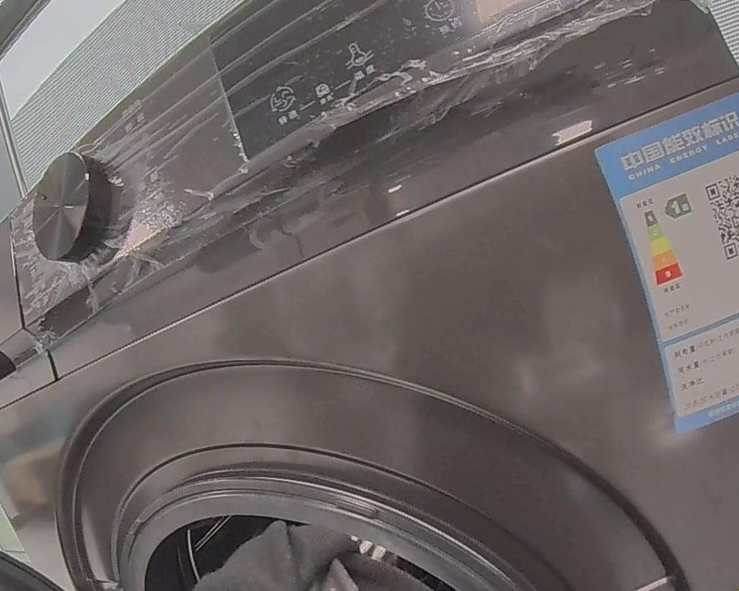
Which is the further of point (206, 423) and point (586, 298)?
point (206, 423)

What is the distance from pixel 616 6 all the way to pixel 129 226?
0.712ft

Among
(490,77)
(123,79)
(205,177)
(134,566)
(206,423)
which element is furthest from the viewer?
(123,79)

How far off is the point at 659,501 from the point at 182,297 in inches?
8.90

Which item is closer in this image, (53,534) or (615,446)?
(615,446)

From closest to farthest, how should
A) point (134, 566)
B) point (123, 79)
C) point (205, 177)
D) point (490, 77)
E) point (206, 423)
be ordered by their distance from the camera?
point (490, 77) → point (205, 177) → point (206, 423) → point (134, 566) → point (123, 79)

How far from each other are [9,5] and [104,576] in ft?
5.739

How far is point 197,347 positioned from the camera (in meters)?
0.197

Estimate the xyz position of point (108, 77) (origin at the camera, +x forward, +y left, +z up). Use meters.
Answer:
(1.051, 0.725, 0.648)

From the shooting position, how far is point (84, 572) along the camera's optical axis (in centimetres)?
28.3

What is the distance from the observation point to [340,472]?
20.0 centimetres

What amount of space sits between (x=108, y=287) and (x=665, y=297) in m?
0.244

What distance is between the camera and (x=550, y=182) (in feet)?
0.489

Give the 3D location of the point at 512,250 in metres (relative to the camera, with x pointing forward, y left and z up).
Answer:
(0.156, -0.051, 0.016)

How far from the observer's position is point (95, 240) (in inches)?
7.64

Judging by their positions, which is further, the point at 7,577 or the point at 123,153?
the point at 7,577

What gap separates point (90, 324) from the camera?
8.32 inches

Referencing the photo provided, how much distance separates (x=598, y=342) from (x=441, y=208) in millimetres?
74

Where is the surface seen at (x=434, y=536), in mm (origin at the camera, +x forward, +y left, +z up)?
(189, -33, -111)

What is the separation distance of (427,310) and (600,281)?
6.3cm

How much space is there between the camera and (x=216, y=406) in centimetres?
20.9

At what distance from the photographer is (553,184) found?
0.489 ft

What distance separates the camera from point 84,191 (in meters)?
0.186
